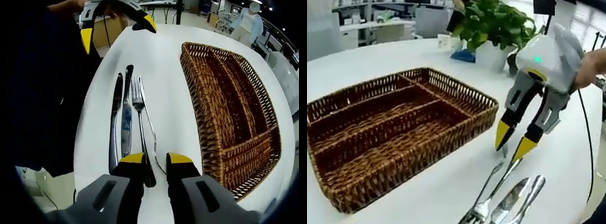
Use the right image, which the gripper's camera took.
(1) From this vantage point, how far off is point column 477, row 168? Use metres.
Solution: Its depth is about 0.278 m.
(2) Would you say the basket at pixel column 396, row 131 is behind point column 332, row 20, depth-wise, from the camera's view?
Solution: No
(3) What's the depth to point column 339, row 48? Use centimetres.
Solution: The camera is 86.7 cm from point column 339, row 48.
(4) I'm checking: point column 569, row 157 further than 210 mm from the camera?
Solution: Yes
